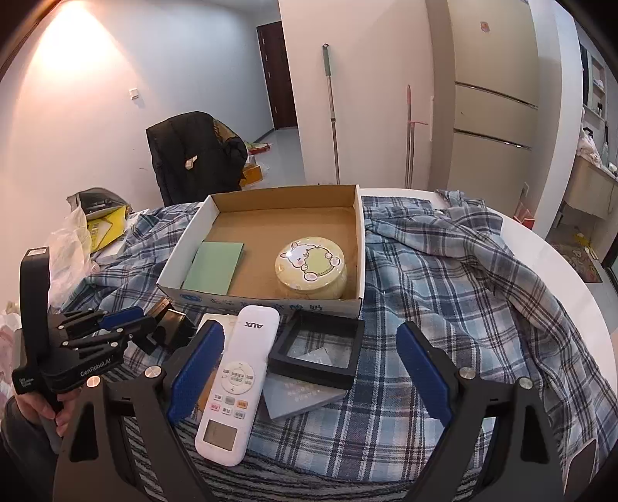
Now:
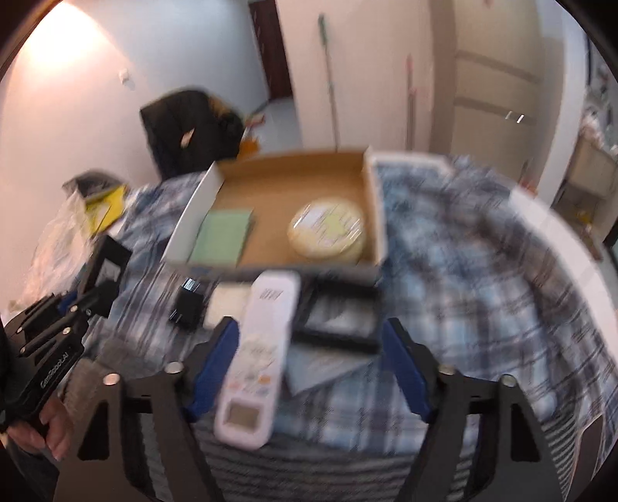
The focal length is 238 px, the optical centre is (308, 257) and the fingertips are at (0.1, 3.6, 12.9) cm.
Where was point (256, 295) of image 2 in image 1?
[241, 323]
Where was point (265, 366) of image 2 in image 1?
[243, 391]
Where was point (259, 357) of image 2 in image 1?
[238, 382]
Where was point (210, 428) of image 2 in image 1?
[191, 444]
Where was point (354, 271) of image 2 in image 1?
[336, 304]
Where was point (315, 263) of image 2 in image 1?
[300, 295]
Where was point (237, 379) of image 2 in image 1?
[217, 400]
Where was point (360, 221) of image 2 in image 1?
[345, 256]
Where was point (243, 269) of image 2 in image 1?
[231, 298]
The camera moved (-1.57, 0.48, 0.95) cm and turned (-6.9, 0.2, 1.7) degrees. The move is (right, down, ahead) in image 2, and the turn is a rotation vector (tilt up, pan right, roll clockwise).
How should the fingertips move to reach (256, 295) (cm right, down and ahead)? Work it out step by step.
Match in image 1: (241, 323)
Lens distortion: too large to triangulate
Depth by eye ~ 19.7 cm
Right of the camera = (x - centre x) * depth / focal length = (256 - 308) * 19.7 / 238 = -4.3 cm
Down from the camera = (y - centre y) * depth / focal length = (295 - 257) * 19.7 / 238 = 3.1 cm
Offset = (right, down, depth) - fingertips = (-4.3, 3.1, 19.7) - (0.1, 3.6, 12.9) = (-4.4, -0.5, 6.8) cm
If I closed now, would that point be between the fingertips? no
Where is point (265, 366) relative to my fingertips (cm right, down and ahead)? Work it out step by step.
Match in image 1: (243, 391)
Lens distortion: too large to triangulate
Depth by eye ~ 15.7 cm
Right of the camera ~ -3.1 cm
Down from the camera ~ 7.8 cm
Offset = (right, down, depth) - fingertips = (-3.1, 7.8, 15.7) - (0.1, 3.6, 12.9) = (-3.2, 4.2, 2.8) cm
If I closed now, would that point be between the fingertips? no
